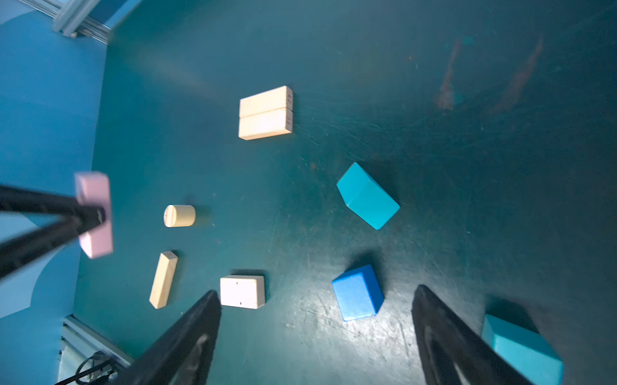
Query: To separate the pink bar from the gripper, is it good advice to move the pink bar toward the camera image's left? Format: JSON
Result: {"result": "yes"}
Query: To line the pink bar up vertically with the blue cube @ (367, 199) in the picture, must the pink bar slide to the right? Format: JSON
Result: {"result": "yes"}
Query: On a slide of this picture viewed from its reverse side, which way from the blue cube @ (367, 199) is the tan cylinder @ (178, 217), right or left? Format: JSON
Result: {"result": "right"}
Query: If you cut the photo in half but wanted to keep the tan cylinder @ (178, 217), which half would you keep, left or right? Format: JSON
Result: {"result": "left"}
